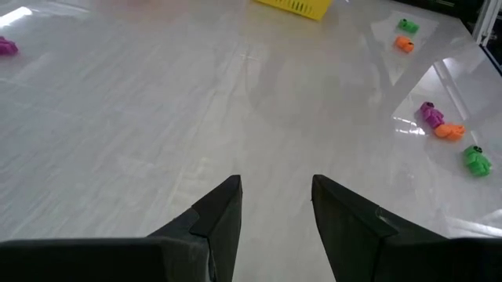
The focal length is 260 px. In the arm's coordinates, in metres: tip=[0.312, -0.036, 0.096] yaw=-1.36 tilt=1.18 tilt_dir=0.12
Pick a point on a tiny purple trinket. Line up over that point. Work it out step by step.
Tiny purple trinket: pixel (433, 116)
Where the gripper would land: (246, 257)
Error right in the image: about 0.201 m
Error up in the image: about 0.156 m
Image right, in the arm's axes = (cos(yaw), sin(yaw)) = (cos(-1.36), sin(-1.36)) = (0.209, -0.978)
Image up, in the arm's axes = (-sin(yaw), cos(yaw)) = (0.978, 0.209)
Move = error right * image right + error up * image up = 0.201 * (0.209, -0.978) + 0.156 * (0.978, 0.209) = (0.195, -0.164) m
New position = tip + move = (0.312, -0.036) + (0.195, -0.164) = (0.507, -0.200) m
Distance to move = sqrt(0.195^2 + (-0.164)^2) = 0.255 m
Lined up already (within 0.02 m)? 0.255 >= 0.02, so no
